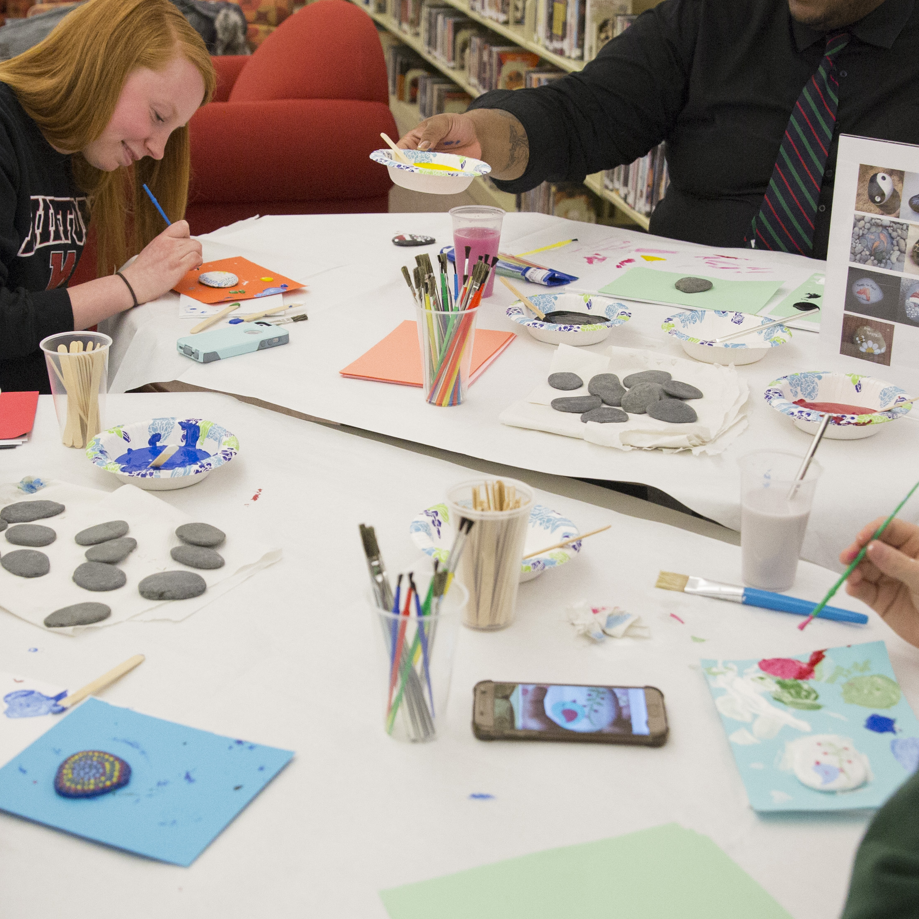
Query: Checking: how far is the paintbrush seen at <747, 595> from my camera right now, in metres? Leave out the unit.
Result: 1.375
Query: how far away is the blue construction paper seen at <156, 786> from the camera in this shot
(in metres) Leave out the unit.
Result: 1.148
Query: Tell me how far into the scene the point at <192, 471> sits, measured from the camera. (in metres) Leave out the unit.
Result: 1.553
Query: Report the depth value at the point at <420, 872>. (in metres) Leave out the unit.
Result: 1.074
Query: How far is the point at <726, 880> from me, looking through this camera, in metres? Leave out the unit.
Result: 1.069
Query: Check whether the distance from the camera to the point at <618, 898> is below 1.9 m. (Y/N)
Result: Y
